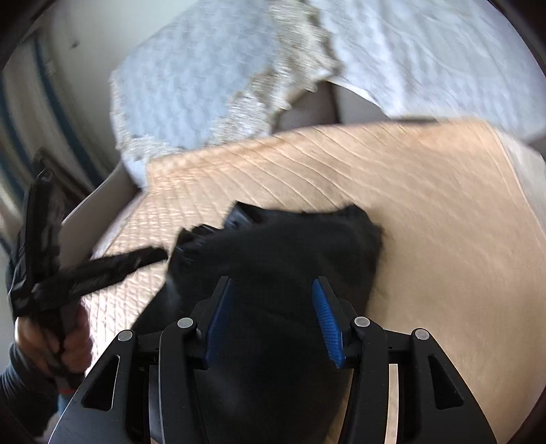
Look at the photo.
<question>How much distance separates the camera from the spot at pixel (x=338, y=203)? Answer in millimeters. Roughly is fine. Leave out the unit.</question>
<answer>287</answer>
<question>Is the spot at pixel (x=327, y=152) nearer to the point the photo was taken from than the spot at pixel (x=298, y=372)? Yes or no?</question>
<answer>No</answer>
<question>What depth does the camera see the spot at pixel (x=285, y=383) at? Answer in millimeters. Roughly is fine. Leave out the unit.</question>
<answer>120</answer>
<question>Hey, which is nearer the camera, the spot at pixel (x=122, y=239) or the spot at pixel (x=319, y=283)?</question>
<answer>spot at pixel (x=319, y=283)</answer>
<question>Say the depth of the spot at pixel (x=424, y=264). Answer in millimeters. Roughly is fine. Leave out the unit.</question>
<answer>175</answer>
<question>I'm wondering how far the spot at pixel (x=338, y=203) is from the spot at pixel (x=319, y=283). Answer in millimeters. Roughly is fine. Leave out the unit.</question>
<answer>206</answer>
